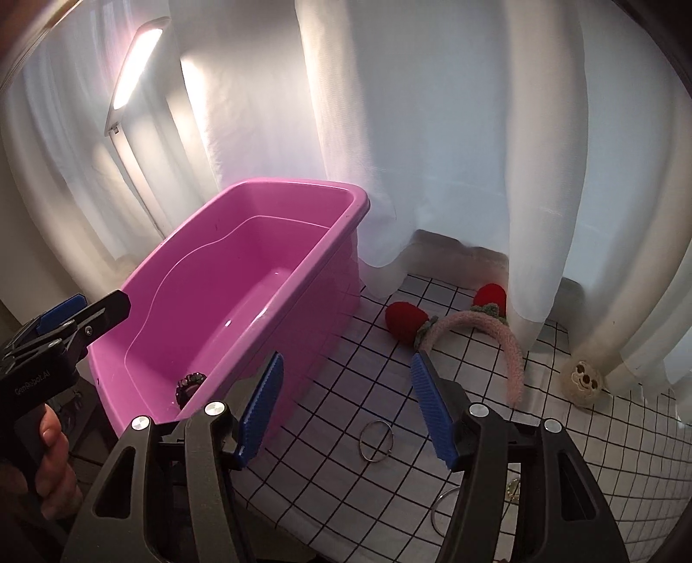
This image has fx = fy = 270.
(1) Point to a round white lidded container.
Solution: I can't see the round white lidded container here.
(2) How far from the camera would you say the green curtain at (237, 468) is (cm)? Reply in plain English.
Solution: This image doesn't seem to have a green curtain in it.
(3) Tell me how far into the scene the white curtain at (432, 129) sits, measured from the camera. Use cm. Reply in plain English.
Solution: Looking through the camera, the white curtain at (432, 129) is about 26.4 cm away.
